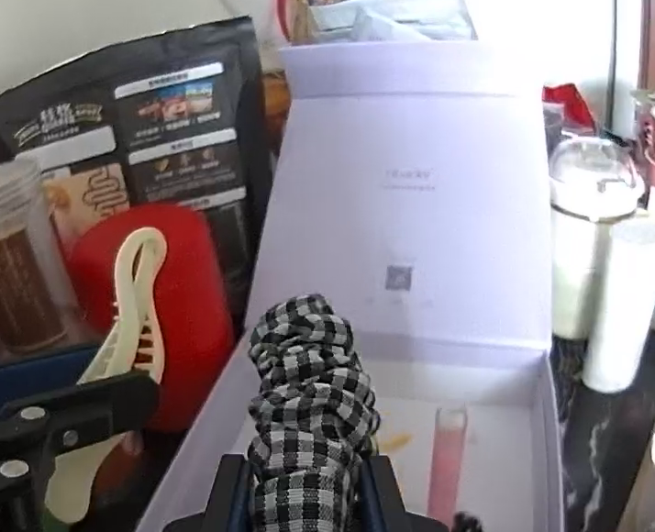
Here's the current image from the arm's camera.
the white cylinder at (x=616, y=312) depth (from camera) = 37 centimeters
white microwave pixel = White microwave not found
